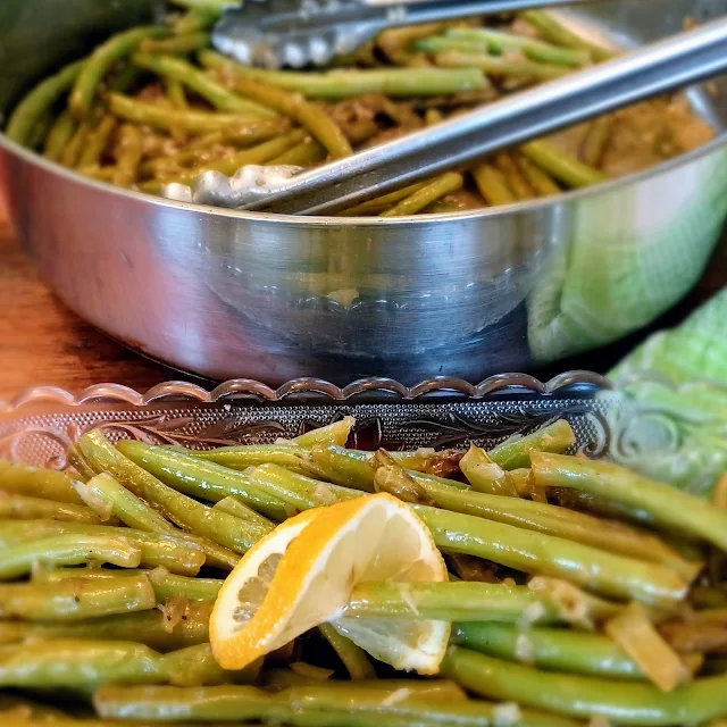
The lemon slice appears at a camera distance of 10.4 inches.
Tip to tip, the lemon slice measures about 2.2 inches.
